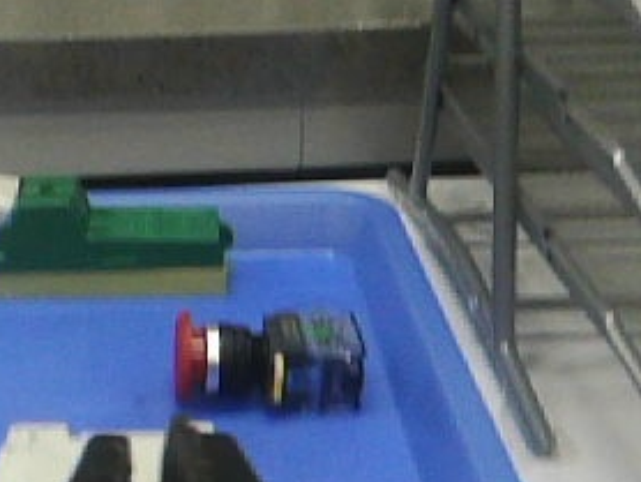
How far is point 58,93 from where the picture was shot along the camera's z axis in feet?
2.166

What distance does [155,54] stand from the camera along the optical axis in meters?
0.658

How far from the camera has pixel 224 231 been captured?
0.568 m

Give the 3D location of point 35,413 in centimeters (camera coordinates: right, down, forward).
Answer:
(-11.8, 7.2, 46.0)

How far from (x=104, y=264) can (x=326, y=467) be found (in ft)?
0.563

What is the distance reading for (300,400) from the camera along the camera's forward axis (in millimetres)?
464

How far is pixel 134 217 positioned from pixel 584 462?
24.4 cm

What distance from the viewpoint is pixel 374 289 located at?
552 mm

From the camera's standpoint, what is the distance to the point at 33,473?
363 millimetres

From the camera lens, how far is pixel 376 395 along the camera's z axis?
483 millimetres

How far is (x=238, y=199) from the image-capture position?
0.604 metres

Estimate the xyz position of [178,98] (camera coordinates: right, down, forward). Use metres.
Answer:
(-0.085, -0.086, 0.673)

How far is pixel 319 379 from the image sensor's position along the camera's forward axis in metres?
0.461

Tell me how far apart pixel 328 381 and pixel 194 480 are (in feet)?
1.171

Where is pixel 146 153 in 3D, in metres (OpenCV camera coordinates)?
(-0.107, -0.054, 0.689)

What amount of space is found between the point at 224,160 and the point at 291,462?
29.9 centimetres

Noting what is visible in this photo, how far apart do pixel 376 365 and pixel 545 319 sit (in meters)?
0.097

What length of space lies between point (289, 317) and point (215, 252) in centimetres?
8.7
